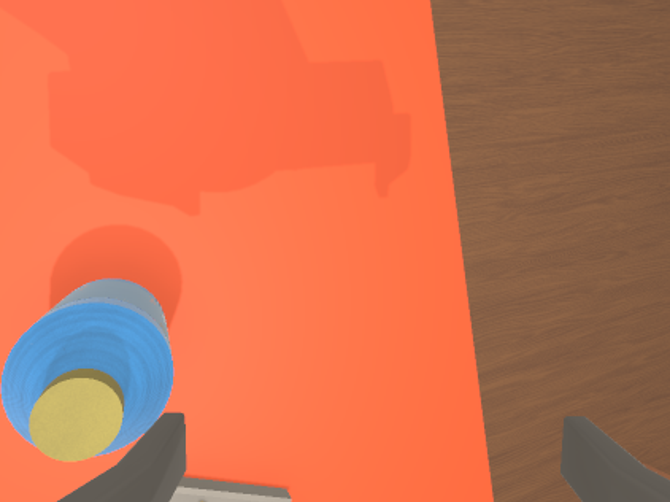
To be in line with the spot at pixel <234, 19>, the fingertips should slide 8.3 cm to the left.
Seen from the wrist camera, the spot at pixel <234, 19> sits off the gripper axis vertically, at 18.2 cm up.
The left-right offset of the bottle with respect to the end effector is 10.7 cm to the left.
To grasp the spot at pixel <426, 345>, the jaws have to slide right.
